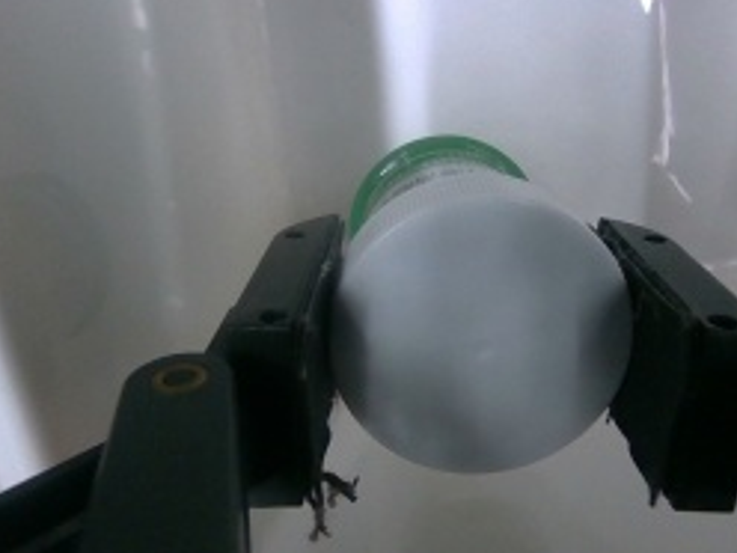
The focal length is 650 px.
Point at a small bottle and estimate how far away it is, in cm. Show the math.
Location: (479, 322)
Endpoints: (338, 281), (627, 337)
Apparent size = sqrt((627 - 338)^2 + (337 - 281)^2) = 294 px
Real size: about 4.0 cm
Distance = focal length * real size / apparent size = 650 * 4.0 / 294 = 8.8 cm
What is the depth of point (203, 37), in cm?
17.5
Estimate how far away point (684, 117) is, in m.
0.18
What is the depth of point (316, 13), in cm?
17.3
